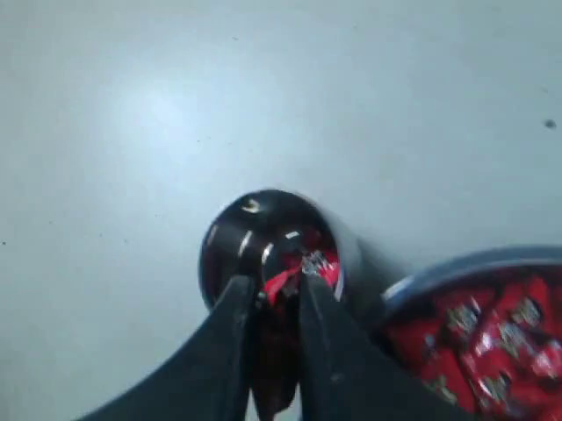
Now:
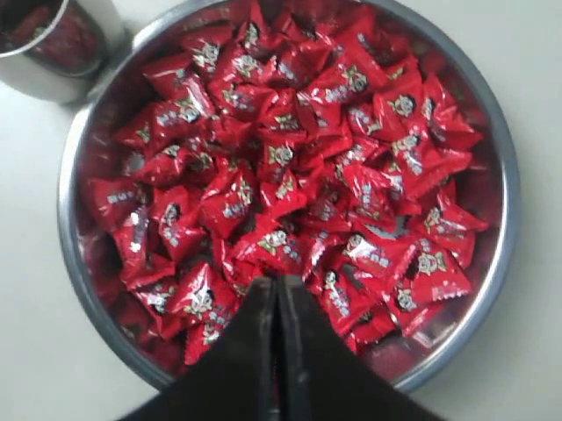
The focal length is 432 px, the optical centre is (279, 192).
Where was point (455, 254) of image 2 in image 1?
out of view
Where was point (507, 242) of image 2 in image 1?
out of view
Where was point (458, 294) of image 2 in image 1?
out of view
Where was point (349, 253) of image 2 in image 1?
out of view
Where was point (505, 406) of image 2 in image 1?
out of view
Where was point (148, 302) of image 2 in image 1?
out of view
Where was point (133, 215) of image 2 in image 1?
out of view
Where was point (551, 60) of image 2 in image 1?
out of view
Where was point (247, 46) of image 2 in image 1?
[513, 318]
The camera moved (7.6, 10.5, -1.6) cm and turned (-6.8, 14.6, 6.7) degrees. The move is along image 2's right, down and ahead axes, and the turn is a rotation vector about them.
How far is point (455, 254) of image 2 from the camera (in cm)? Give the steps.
Same point in image 1: out of view, so can't triangulate
Depth by eye ~ 22.8 cm
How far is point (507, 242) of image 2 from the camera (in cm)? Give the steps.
Same point in image 1: out of view, so can't triangulate
Depth by eye ~ 21.0 cm
